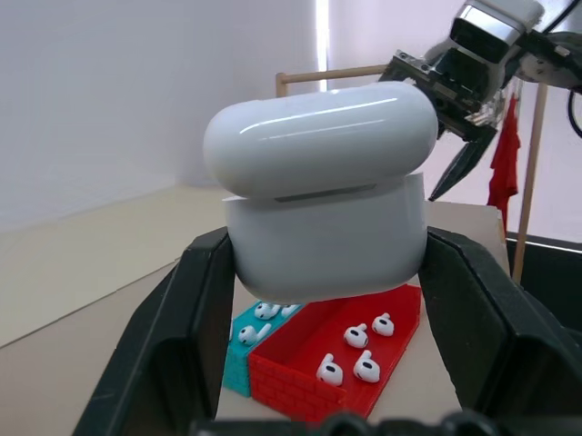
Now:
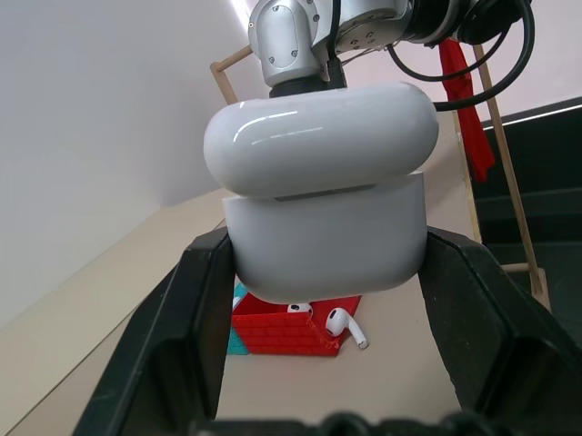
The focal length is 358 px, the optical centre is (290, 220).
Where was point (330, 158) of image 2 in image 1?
moved
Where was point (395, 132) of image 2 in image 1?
moved
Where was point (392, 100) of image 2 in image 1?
moved
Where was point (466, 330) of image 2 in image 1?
on the gripper
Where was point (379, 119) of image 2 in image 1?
moved
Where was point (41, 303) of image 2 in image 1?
[28, 232]
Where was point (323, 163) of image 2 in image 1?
moved
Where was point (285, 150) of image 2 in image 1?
moved
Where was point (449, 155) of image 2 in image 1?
hidden
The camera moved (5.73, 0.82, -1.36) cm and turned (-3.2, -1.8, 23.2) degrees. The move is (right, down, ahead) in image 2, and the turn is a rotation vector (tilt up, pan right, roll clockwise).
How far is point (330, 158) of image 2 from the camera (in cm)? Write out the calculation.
Match in image 1: it moved, so can't triangulate
Depth ≈ 7.3 cm
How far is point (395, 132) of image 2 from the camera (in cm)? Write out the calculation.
Match in image 1: it moved, so can't triangulate
Depth ≈ 7.2 cm
